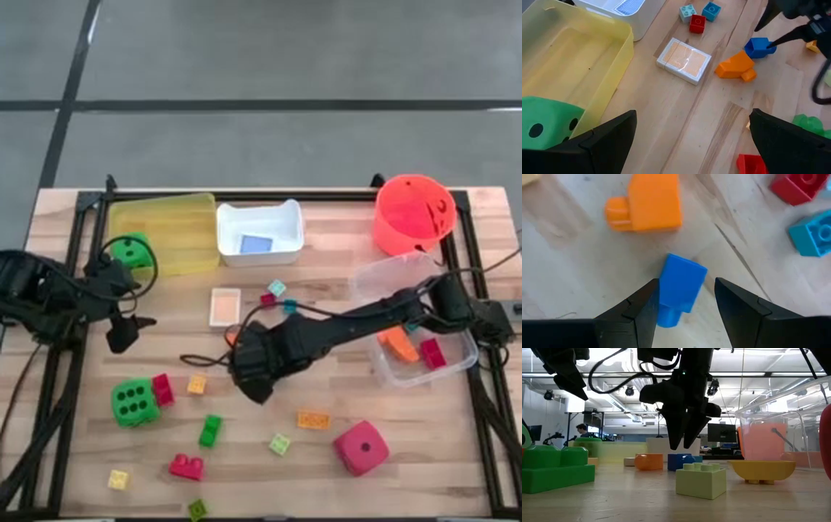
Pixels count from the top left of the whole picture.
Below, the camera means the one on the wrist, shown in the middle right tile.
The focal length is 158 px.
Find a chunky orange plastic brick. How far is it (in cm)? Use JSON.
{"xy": [650, 203], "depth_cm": 11.4}
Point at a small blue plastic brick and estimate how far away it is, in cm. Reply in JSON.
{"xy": [679, 289], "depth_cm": 11.9}
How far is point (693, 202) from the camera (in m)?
0.147
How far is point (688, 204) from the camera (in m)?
0.146
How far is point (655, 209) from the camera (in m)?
0.114
